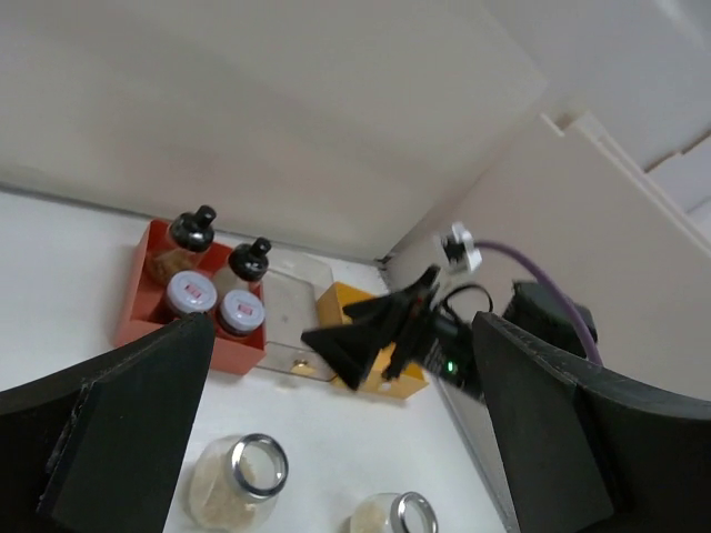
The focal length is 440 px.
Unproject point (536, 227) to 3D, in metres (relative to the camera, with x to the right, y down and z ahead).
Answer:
(0.377, -0.097, 0.919)

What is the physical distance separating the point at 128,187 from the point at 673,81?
122.3cm

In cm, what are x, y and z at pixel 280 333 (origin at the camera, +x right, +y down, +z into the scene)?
(-13.3, 10.4, 74.2)

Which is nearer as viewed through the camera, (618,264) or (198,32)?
(198,32)

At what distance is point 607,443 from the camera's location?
0.070 meters

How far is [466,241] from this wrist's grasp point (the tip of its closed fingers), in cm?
26.1

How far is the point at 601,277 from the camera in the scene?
816mm

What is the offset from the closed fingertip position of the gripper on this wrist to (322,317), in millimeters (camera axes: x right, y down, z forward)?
(-62, 67, 676)

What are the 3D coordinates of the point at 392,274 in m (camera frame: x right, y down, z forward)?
(0.092, 0.005, 1.174)

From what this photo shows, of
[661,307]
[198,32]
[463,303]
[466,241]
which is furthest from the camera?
[463,303]

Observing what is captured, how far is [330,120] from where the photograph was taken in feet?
2.386

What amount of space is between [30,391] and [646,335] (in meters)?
0.884

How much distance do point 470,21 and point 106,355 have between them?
2.471 feet

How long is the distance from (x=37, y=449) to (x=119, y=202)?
0.715 m

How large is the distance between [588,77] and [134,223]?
92.3 centimetres

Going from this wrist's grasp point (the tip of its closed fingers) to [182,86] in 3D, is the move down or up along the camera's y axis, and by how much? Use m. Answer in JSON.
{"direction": "up", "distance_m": 0.268}

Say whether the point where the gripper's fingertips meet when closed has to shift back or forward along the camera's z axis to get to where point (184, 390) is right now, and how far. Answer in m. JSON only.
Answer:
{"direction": "back", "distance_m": 0.022}

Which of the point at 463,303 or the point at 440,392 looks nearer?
the point at 440,392

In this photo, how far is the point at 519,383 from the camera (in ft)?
0.356

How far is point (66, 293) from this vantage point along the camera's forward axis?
54.2 centimetres

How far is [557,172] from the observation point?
2.948 feet

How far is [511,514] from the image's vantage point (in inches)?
32.39

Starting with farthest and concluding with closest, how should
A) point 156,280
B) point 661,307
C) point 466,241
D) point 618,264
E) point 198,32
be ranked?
1. point 618,264
2. point 661,307
3. point 156,280
4. point 198,32
5. point 466,241

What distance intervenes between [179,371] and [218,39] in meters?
0.554

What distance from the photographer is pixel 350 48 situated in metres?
0.637

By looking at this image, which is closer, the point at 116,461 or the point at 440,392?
the point at 116,461

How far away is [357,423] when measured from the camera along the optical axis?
28.52 inches
